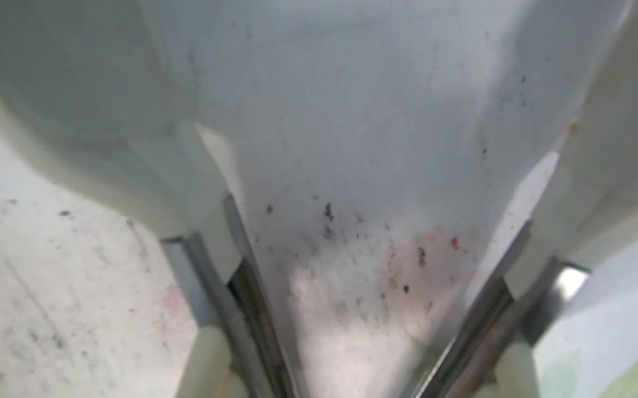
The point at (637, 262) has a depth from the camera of 8 cm.
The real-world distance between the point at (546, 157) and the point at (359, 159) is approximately 5 cm.
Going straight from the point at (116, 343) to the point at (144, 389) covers 2 cm.
